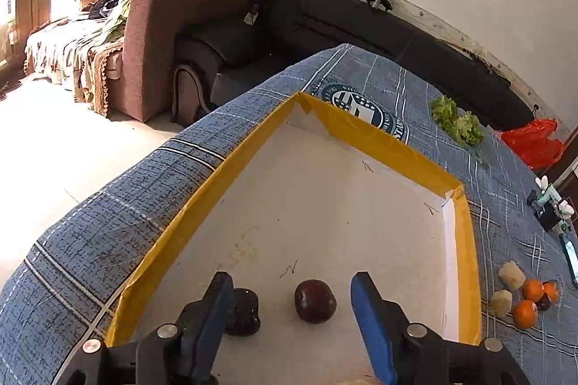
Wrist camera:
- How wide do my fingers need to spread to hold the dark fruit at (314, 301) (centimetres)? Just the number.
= 2.5
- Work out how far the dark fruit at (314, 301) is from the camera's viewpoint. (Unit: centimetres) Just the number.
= 16.3
